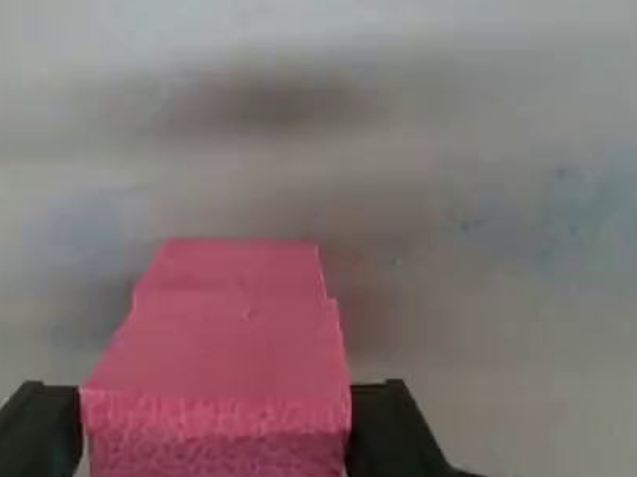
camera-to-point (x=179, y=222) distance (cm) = 24.6
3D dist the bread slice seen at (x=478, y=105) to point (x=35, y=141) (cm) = no bread slice visible
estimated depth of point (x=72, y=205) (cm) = 24.0
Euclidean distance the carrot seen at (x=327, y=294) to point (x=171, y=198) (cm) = carrot not found
